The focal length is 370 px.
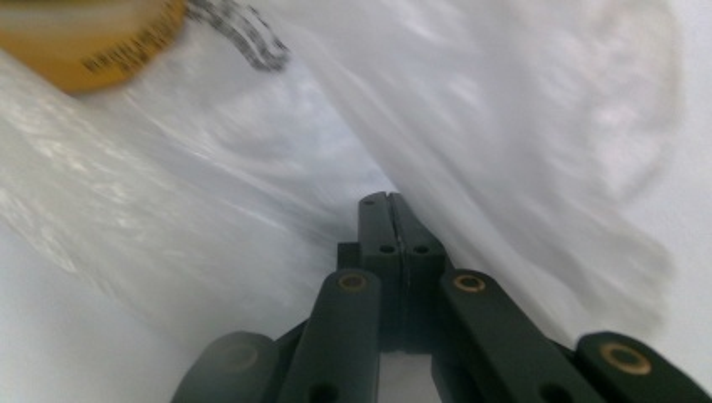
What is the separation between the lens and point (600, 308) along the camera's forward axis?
11.7cm

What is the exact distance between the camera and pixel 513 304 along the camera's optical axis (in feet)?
0.214

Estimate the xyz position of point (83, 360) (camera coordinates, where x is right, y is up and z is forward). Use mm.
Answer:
(-70, -41, 93)

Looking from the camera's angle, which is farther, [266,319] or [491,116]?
[491,116]

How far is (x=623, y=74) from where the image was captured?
0.147 m

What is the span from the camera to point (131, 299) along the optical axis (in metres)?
0.082

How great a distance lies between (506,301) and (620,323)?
0.078 m

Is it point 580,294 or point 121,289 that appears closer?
point 121,289

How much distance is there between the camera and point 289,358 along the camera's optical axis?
6.1cm

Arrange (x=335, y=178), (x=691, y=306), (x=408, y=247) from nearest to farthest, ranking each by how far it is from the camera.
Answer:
(x=408, y=247) → (x=335, y=178) → (x=691, y=306)

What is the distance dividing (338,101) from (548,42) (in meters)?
0.095

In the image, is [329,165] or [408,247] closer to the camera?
[408,247]

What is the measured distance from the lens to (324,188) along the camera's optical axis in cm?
10.8

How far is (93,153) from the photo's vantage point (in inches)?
3.38

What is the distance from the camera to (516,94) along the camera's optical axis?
13.3 centimetres

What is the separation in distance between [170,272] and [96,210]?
0.85 inches

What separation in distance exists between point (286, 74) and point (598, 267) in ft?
0.379

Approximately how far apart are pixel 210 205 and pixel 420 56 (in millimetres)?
84

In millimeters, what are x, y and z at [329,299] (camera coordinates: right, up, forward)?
(-5, -18, 66)

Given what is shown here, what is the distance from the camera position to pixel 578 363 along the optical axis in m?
0.056

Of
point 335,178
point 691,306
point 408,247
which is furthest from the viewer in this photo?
point 691,306

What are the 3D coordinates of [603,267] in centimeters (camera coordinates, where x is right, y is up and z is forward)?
(8.1, -2.2, 11.8)

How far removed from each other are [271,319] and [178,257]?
0.089 ft
